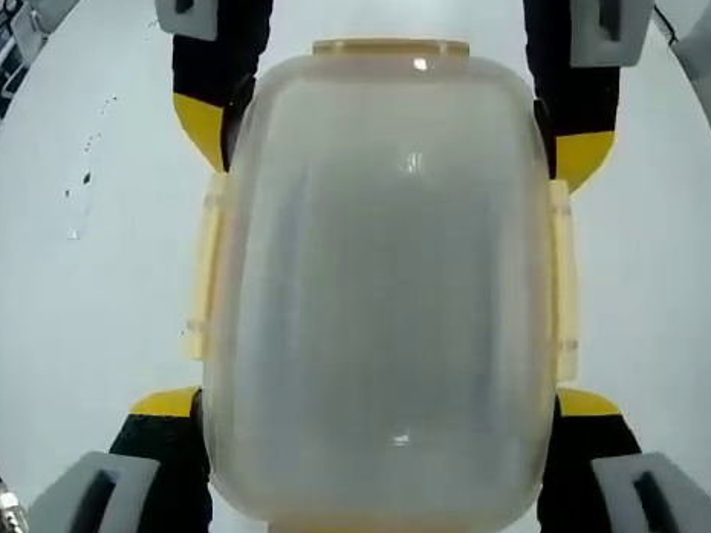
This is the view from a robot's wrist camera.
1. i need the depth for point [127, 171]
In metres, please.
Roughly 0.197 metres.
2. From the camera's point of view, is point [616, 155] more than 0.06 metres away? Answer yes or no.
yes
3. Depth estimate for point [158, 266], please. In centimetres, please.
Maybe 17.7 centimetres.
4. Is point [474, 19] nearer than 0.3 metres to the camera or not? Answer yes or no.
yes
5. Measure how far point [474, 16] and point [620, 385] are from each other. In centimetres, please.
They're about 27.8 centimetres apart.
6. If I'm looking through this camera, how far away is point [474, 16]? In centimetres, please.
18.4 centimetres from the camera.
